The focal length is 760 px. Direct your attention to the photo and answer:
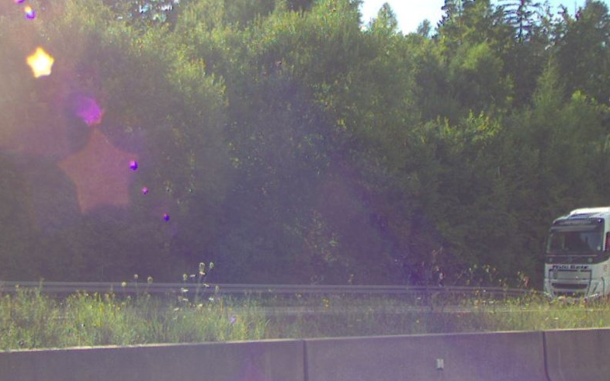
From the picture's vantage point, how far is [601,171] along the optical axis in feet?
168

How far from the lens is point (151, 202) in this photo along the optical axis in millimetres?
29671

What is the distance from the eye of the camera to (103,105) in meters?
28.0

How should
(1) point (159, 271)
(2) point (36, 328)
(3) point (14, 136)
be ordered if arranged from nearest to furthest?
(2) point (36, 328), (3) point (14, 136), (1) point (159, 271)

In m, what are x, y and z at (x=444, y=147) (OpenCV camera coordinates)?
(7.78, -2.26, 45.60)

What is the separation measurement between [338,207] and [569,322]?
84.0ft

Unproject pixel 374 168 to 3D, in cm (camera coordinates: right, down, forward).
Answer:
(291, -86, 3396)

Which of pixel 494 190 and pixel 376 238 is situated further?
pixel 494 190

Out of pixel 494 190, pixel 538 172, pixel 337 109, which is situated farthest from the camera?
pixel 538 172

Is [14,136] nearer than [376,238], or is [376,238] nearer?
[14,136]

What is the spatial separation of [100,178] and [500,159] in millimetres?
25608

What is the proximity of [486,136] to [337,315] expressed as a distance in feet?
126

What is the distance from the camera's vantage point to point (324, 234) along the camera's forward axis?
37.5m

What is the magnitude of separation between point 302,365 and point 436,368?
1816 mm

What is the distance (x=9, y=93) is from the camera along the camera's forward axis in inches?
1101

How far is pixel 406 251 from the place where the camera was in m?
38.2

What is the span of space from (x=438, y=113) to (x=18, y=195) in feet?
124

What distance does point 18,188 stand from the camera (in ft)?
86.9

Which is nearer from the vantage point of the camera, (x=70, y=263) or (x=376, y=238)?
(x=70, y=263)

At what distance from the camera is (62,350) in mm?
5673

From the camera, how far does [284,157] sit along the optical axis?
3243 cm

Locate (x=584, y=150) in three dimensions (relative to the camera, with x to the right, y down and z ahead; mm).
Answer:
(17188, -2240, 51083)

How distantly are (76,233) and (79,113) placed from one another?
14.4 ft
